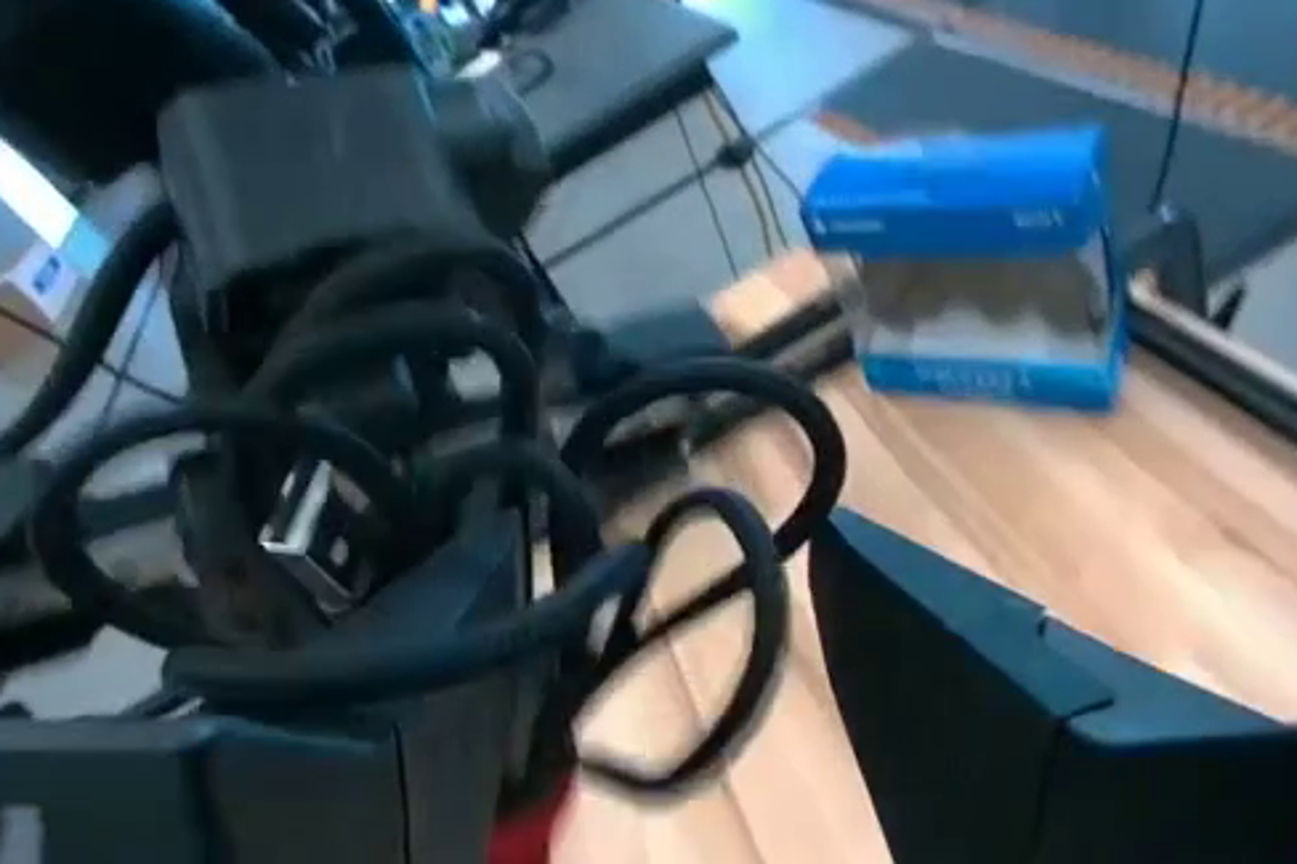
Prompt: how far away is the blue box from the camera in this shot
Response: 52.5 centimeters

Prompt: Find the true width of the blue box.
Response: 17.9 centimeters

